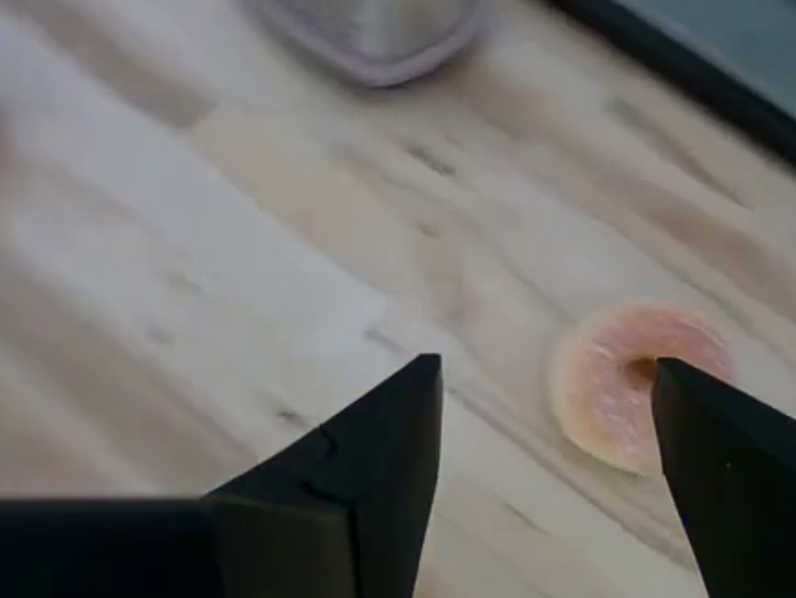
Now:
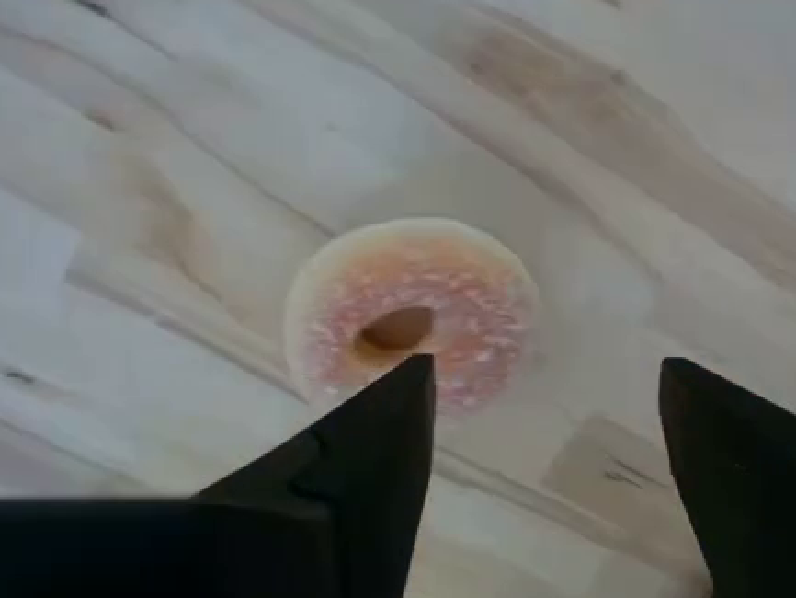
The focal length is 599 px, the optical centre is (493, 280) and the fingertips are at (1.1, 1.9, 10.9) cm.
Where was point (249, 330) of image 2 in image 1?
[500, 390]
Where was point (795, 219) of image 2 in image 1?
out of view
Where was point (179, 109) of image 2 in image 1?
[484, 229]
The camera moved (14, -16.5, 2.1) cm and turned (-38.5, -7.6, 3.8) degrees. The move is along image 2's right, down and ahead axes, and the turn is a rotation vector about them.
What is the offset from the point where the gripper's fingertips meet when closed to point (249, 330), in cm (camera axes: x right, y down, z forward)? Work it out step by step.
Match in image 1: (500, 390)
Lens distortion: small
With the camera's turn undone = (500, 390) rotated by (38.5, 7.6, -3.8) degrees = (582, -45)
Shift in y = -45 − 330 = -375 px
Pixels from centre = -45 − 280 = -325 px
Depth = (focal length × move down − pixels from centre × move ahead) / shift = (599 × (-16.5) − (-325) × 2.1) / (-375) = (-9883.5 − (-682.5)) / (-375) = -9201 / (-375) = 24.5 cm
Right of the camera = (x − centre x) × depth / focal length = (249 − 493) × 24.5 / 599 = -10.0 cm
Down from the camera = (y − centre y) × depth / focal length = (330 − 280) × 24.5 / 599 = 2.0 cm
From the fingertips = (right, down, depth) − fingertips = (-10.0, 2.0, 24.5) − (1.1, 1.9, 10.9) = (-11.1, 0.1, 13.6) cm
Between the fingers? no
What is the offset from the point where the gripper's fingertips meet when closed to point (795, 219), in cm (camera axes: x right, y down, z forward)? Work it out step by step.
Match in image 1: out of view, so can't triangulate
Estimated depth ≈ 23.1 cm
Right of the camera = (x − centre x) × depth / focal length = (795 − 493) × 23.1 / 599 = 11.6 cm
Down from the camera = (y − centre y) × depth / focal length = (219 − 280) × 23.1 / 599 = -2.4 cm
From the fingertips = (right, down, depth) − fingertips = (11.6, -2.4, 23.1) − (1.1, 1.9, 10.9) = (10.5, -4.3, 12.2) cm
Between the fingers? no
